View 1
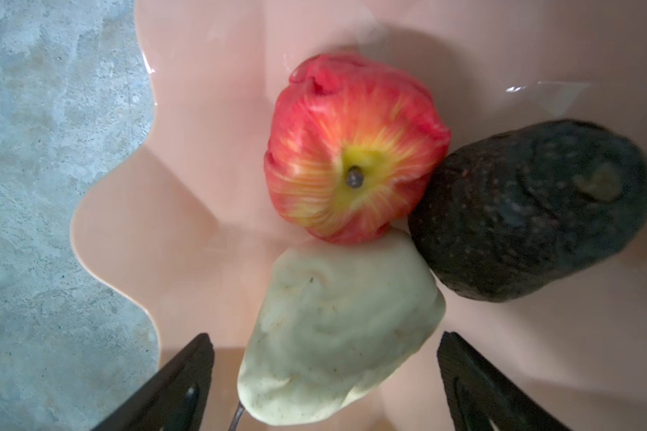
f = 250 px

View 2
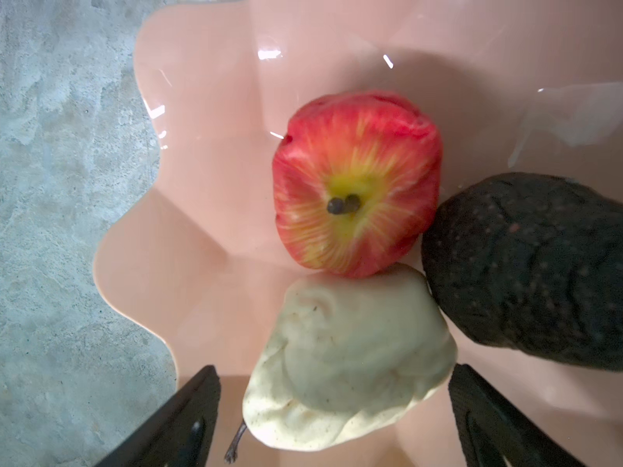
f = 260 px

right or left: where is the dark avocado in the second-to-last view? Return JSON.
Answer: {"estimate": "right"}
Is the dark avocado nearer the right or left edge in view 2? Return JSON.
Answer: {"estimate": "right"}
